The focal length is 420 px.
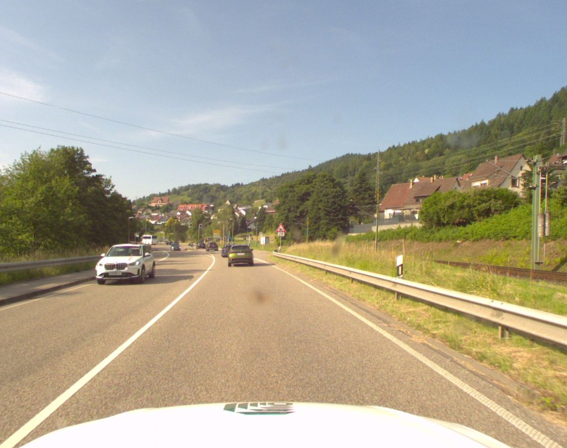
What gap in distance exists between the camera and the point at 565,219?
3660 cm

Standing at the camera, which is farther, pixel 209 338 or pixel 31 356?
pixel 209 338

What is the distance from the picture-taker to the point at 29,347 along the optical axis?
20.0 ft

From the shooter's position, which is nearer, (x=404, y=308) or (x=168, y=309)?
(x=404, y=308)

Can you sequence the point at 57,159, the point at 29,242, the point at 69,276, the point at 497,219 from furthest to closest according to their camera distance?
the point at 497,219, the point at 57,159, the point at 29,242, the point at 69,276

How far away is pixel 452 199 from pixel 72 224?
44.0m

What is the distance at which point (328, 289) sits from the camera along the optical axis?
13.8m

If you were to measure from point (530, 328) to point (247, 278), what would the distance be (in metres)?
13.9

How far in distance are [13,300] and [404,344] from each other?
10.9m

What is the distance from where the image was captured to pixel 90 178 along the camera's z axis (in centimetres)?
5422

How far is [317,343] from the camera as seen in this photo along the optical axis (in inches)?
250

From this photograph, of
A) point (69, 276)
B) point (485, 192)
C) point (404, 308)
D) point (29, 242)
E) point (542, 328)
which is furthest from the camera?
point (485, 192)

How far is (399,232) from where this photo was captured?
68977mm

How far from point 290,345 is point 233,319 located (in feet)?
7.77

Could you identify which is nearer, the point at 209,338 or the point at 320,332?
the point at 209,338

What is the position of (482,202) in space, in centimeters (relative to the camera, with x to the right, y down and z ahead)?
(2259, -236, 5078)

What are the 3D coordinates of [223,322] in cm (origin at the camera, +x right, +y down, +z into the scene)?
(-118, 187, 794)

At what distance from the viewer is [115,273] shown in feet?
56.1

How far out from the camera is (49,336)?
6.93m

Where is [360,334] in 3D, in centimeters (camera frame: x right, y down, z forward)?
(123, 180, 703)

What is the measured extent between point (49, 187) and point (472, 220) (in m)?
46.3

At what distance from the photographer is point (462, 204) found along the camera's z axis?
173ft

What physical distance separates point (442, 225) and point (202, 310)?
55.4 metres
